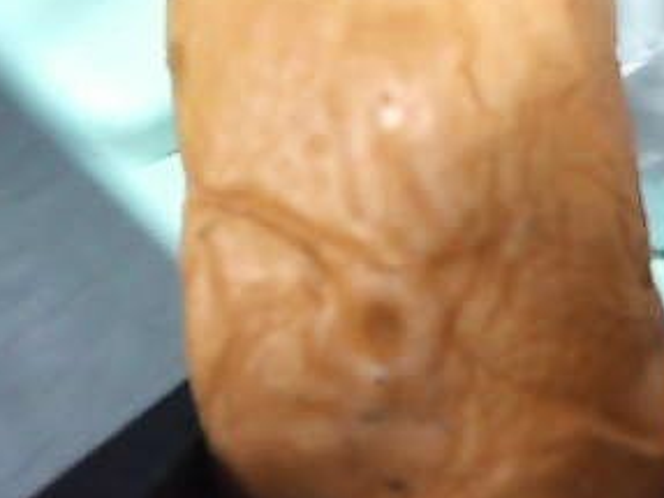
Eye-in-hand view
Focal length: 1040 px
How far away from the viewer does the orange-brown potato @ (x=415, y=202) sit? Around 9.3 cm
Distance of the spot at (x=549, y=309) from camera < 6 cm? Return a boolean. False
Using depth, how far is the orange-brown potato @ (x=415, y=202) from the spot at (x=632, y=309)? Around 2.5 cm
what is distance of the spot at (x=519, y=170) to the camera Around 9.4 cm
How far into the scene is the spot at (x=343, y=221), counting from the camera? Around 9.4 cm
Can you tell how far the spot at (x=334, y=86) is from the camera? Around 9.4 cm
